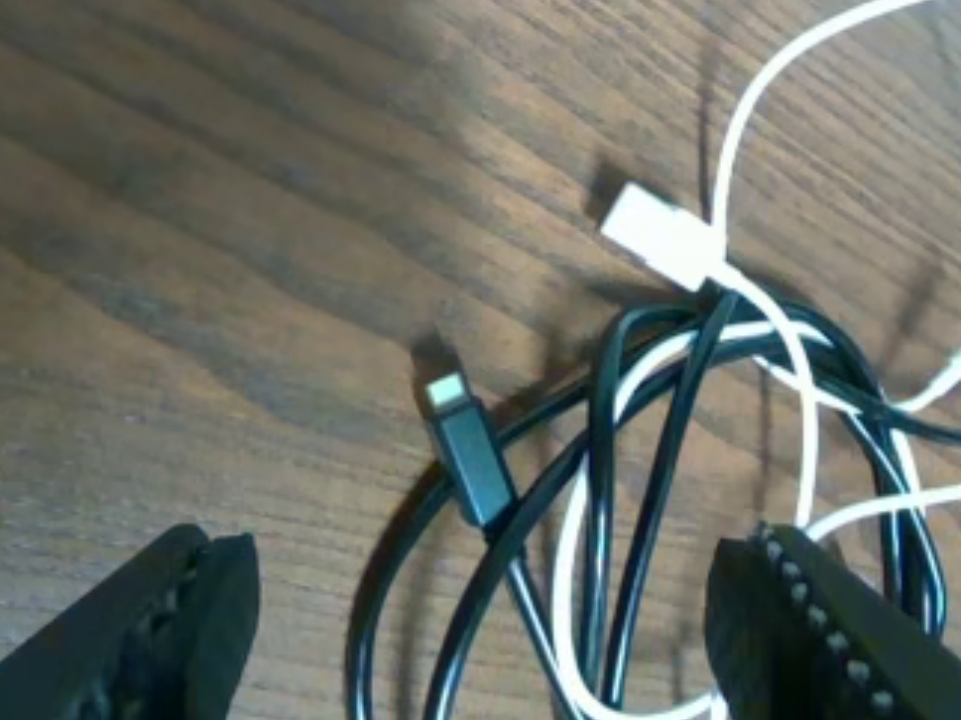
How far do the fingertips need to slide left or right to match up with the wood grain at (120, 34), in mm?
Left by 59 mm
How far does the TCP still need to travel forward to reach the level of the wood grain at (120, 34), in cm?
Around 8.4 cm
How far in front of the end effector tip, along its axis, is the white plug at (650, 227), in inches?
Around 4.7 in
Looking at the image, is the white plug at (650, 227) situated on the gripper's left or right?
Right
